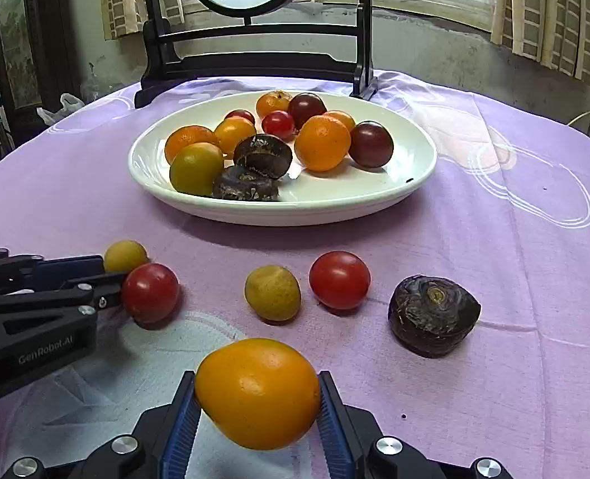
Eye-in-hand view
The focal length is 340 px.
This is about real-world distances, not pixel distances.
how far is it the point at (476,53) to the point at (509,381)
Answer: approx. 102.0 cm
how far is it the point at (491,427) to the point at (68,200)
Answer: approx. 35.8 cm
how far is it the point at (61,388) to the point at (193,283)
Answer: approx. 9.5 cm
Tell me how far into the scene the point at (491,427) sits, measured from the camera.
Answer: approx. 12.1 cm
Tell me how far into the scene the point at (44,363) sits, measured from the camera.
Answer: approx. 9.0 cm
nearer the camera? the point at (61,388) or the point at (476,53)
Answer: the point at (61,388)
Hey, which is nearer the camera, the point at (509,381) or the point at (193,283)?
Answer: the point at (509,381)
